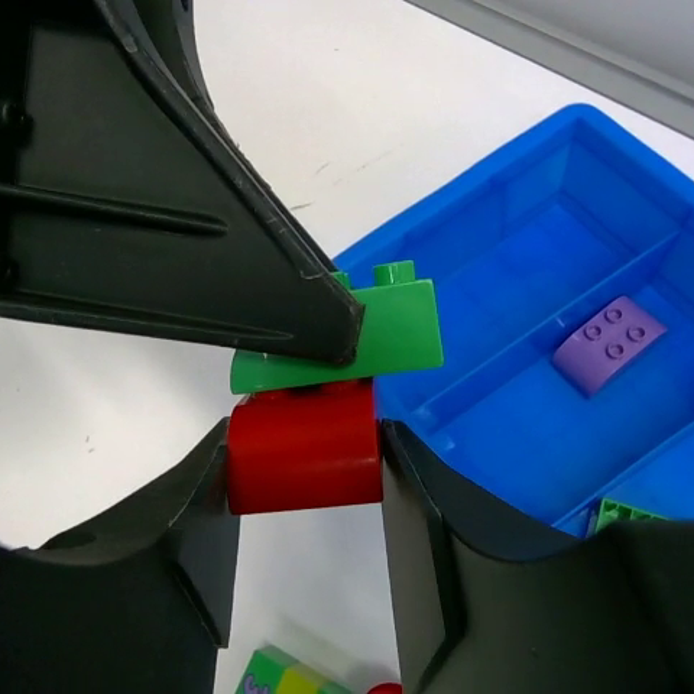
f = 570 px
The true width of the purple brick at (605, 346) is 3.2 cm.
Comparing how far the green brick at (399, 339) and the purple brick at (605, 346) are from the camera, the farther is the purple brick.
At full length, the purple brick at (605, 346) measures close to 5.8 cm.
